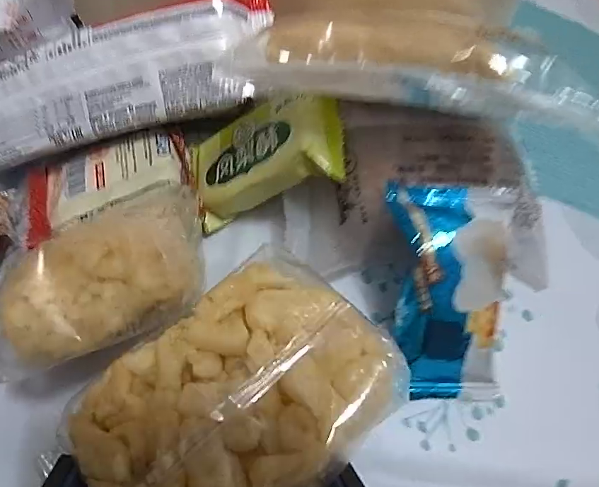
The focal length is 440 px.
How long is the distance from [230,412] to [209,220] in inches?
3.06

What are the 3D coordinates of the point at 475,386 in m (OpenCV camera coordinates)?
(0.057, 0.041, 0.123)

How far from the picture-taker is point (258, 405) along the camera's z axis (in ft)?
0.266

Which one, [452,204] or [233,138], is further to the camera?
[233,138]

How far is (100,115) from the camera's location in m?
0.127

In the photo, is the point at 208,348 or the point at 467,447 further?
the point at 467,447

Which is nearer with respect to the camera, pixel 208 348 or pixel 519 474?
pixel 208 348

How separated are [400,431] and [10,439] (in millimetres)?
129

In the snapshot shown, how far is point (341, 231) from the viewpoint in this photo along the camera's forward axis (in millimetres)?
139

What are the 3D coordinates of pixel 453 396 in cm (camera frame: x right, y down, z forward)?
(4.9, 4.3, 12.1)

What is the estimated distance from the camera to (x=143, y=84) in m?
0.126

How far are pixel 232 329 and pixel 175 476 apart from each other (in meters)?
0.033

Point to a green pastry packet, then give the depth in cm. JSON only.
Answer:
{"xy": [265, 158], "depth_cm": 13.7}

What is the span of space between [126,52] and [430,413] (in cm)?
14.6

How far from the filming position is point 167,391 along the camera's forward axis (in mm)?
83

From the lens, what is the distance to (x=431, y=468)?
11.1 centimetres

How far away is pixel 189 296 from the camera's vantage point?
0.113 meters

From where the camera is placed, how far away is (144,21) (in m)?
0.123

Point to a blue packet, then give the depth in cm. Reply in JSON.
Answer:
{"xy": [442, 286], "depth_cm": 11.4}
